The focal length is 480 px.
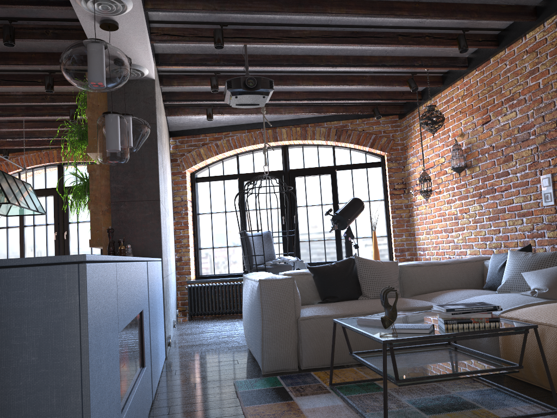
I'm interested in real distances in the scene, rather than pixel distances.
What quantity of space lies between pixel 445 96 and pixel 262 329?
3699 mm

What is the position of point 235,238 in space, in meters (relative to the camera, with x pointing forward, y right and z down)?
(44.66, -4.00, 2.40)

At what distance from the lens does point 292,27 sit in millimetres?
4117

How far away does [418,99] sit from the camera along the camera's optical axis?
5.65 metres

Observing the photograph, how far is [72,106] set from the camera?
577 centimetres

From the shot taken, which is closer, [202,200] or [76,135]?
[76,135]

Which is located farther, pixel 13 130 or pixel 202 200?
pixel 202 200

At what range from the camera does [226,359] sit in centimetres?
387

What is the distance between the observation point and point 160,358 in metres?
3.50

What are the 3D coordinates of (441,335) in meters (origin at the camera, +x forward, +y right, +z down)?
(2.14, 0.72, 0.55)

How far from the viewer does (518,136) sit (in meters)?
4.37

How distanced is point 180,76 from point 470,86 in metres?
3.02

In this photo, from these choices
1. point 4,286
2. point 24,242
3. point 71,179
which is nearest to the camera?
point 4,286

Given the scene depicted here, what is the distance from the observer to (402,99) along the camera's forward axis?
19.6ft

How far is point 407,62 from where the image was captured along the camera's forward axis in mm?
4886

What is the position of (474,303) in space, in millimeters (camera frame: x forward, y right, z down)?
(2415, 979, 457)

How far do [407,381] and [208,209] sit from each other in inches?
1698

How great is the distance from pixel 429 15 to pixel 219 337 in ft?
11.7

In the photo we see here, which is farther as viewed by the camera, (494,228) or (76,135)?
(494,228)

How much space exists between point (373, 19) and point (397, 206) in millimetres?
3122

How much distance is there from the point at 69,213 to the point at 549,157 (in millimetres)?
6445

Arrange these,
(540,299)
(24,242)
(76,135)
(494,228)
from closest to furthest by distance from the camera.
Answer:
(540,299), (76,135), (494,228), (24,242)

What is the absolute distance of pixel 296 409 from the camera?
2.50m
